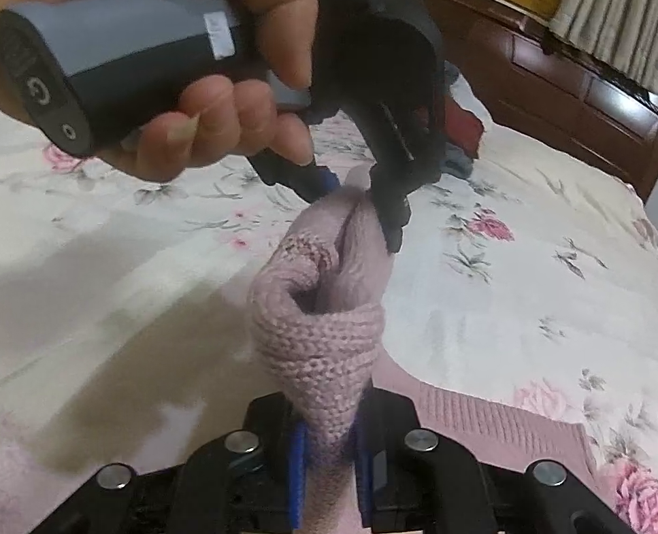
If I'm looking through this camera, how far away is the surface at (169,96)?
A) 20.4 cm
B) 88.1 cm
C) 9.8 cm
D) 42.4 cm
C)
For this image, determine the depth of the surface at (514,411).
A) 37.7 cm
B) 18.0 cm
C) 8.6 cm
A)
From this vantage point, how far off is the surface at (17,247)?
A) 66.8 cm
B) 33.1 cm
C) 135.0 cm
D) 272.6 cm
B)
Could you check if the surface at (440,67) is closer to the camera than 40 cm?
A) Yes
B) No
A)
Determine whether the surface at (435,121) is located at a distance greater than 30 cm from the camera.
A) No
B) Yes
A)
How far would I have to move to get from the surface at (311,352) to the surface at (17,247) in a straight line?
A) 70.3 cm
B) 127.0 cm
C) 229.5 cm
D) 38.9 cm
D)
